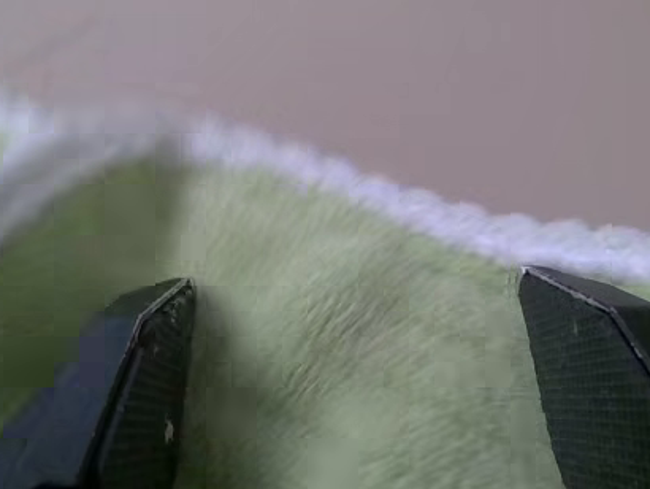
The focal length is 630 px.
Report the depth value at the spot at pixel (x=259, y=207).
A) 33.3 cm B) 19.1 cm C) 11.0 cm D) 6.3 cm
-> C)
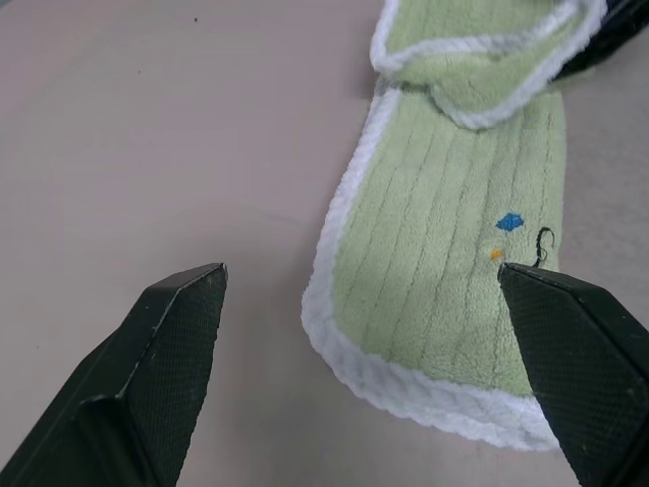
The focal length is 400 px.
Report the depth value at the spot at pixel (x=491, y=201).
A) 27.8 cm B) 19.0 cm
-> B)
